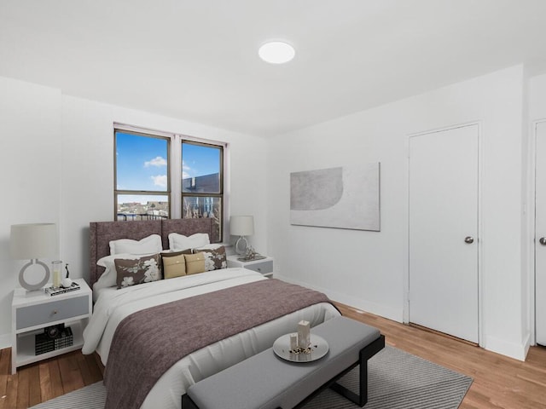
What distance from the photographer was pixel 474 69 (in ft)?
8.36

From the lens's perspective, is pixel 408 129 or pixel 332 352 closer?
pixel 332 352

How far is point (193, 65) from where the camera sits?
2.45m

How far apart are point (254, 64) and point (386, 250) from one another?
2496 millimetres

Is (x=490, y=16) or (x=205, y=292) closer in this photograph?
(x=490, y=16)

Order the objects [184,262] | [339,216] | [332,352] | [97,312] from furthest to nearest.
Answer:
[339,216] → [184,262] → [97,312] → [332,352]

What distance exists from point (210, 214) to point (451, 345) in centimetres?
333

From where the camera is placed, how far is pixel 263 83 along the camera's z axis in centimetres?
283

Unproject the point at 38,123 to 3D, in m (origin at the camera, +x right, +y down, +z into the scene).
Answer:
(-2.29, -0.79, 2.82)

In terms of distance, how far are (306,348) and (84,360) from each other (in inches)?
81.5

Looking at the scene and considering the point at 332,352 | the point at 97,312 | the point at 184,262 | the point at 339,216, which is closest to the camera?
the point at 332,352

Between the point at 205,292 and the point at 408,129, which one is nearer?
the point at 205,292

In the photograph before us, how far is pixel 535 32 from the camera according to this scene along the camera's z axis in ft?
6.60

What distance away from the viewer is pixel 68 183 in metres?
3.09

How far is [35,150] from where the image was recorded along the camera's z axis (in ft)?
9.19

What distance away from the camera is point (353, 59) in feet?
7.75

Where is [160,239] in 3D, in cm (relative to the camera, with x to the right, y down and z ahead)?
(-137, 42, 354)

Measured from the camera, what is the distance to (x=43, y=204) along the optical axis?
285cm

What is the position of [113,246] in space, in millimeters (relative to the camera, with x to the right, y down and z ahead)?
(-1729, 459, 3135)

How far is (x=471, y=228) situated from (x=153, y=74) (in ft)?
10.8

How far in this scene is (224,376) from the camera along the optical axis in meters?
1.56

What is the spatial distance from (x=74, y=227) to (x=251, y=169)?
2.57 meters

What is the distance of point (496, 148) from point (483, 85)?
60 cm
